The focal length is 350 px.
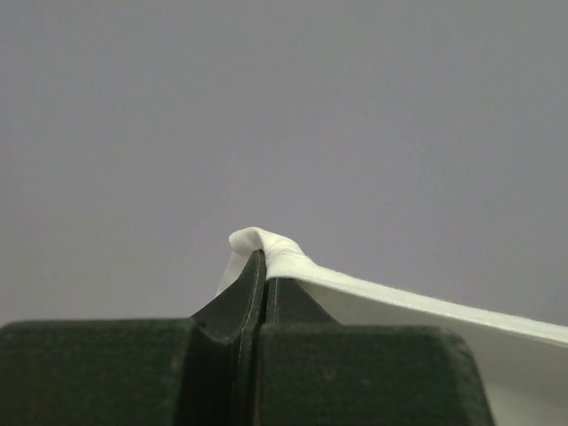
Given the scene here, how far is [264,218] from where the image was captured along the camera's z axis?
42.0cm

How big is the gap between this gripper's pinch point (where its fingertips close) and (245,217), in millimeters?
270

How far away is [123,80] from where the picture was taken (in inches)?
13.64

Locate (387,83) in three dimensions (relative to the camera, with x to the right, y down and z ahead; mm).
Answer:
(118, -156, 404)

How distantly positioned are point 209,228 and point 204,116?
0.127 metres

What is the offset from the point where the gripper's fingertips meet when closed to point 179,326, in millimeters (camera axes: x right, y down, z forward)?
(-4, -8, -114)

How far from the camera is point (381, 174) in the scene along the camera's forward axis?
43.4cm

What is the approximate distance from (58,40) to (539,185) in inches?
23.95

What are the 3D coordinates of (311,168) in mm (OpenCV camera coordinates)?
(30, -58, 414)

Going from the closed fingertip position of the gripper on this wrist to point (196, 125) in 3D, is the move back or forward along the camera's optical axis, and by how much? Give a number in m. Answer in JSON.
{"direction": "forward", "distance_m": 0.224}

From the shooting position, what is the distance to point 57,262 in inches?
15.13

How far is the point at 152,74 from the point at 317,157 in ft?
0.650

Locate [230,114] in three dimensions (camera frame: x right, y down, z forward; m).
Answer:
(-0.061, -0.112, 0.377)

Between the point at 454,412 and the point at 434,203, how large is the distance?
47.2 centimetres

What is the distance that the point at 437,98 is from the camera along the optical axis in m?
0.421

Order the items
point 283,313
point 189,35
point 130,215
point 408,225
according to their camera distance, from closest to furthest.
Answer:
point 283,313 < point 189,35 < point 130,215 < point 408,225

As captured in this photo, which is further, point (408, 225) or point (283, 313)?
point (408, 225)

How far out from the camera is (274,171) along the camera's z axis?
16.00 inches

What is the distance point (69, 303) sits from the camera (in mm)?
400

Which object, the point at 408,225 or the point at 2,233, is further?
the point at 408,225

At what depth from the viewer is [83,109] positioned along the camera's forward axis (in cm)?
34.6

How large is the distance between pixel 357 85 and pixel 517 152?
249 millimetres

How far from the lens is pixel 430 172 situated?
44.7cm

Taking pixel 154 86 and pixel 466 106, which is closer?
pixel 154 86

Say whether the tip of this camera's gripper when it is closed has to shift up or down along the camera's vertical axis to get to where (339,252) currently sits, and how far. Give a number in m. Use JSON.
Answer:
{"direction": "down", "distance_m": 0.027}

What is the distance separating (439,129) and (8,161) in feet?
1.585

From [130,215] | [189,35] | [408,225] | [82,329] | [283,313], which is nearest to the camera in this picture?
[82,329]
